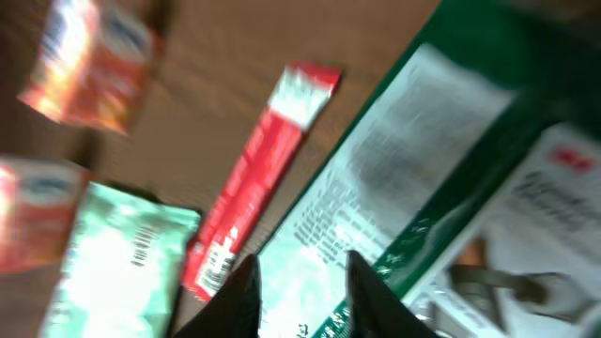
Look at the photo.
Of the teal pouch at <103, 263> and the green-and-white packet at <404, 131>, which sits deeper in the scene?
teal pouch
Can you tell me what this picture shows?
A blurry close-up of several packets, including a slim red one and green-and-white ones, lying on a brown surface with dark gripper tips at the bottom edge.
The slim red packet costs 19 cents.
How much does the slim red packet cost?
It costs 19 cents.
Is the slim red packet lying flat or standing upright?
Lying flat
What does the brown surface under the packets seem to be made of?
It looks like it could be wood, though the blur makes it hard to be sure.
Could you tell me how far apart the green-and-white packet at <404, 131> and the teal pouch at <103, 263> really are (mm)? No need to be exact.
198
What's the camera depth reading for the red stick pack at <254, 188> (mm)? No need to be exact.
175
